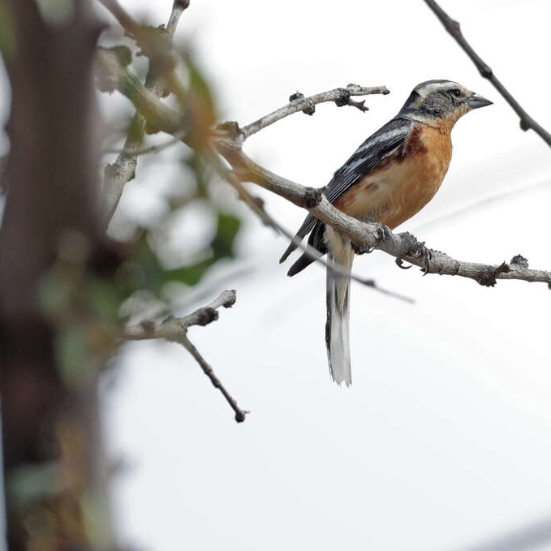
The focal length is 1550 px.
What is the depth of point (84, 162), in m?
0.429
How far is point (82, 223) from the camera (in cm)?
42.9
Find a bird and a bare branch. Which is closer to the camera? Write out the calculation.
Bird: at (384, 192), depth ≈ 92.2 cm
Bare branch: at (312, 103), depth ≈ 73.2 cm
Comparison: 73.2 < 92.2
Answer: bare branch
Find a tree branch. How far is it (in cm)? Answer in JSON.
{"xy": [359, 228], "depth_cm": 71.9}
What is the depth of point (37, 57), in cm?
43.1
